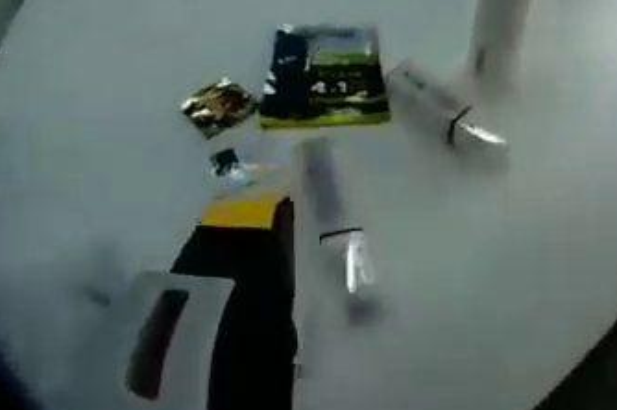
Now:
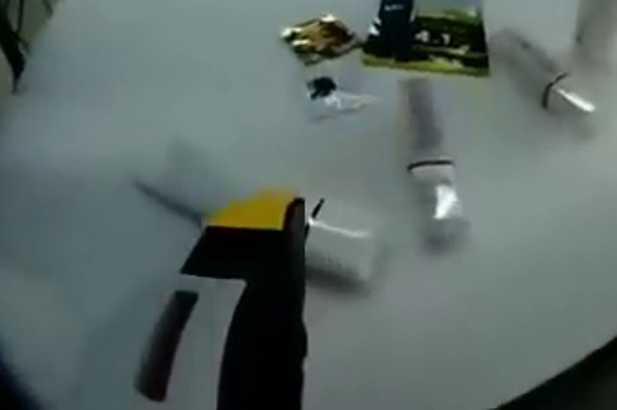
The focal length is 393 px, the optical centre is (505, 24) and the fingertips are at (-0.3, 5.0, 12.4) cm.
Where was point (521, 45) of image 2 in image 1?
[417, 85]
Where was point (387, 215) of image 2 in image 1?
[307, 289]
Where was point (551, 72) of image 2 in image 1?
[452, 109]
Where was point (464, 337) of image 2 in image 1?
[406, 404]
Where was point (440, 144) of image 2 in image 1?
[346, 211]
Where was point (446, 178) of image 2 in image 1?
[356, 246]
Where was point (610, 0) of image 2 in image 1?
[505, 21]
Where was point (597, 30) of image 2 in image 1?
[496, 55]
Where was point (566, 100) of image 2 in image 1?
[471, 135]
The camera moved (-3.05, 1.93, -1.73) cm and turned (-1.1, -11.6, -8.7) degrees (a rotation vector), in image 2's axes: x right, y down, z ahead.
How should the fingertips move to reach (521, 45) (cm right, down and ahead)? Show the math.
In image 1: (417, 85)
Lens distortion: too large to triangulate
Depth: about 35.6 cm
Right of the camera = (x - centre x) * depth / focal length = (521 - 505) * 35.6 / 393 = 1.4 cm
Down from the camera = (y - centre y) * depth / focal length = (45 - 24) * 35.6 / 393 = 1.9 cm
From the fingertips = (right, down, depth) - fingertips = (1.4, 1.9, 35.6) - (-0.3, 5.0, 12.4) = (1.7, -3.1, 23.2) cm
Between the fingers? no
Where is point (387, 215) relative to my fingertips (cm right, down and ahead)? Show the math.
In image 1: (307, 289)
Lens distortion: too large to triangulate
Depth: about 22.1 cm
Right of the camera: about -7.6 cm
Down from the camera: about 12.1 cm
From the fingertips = (right, down, depth) - fingertips = (-7.6, 12.1, 22.1) - (-0.3, 5.0, 12.4) = (-7.3, 7.1, 9.7) cm
Between the fingers? no
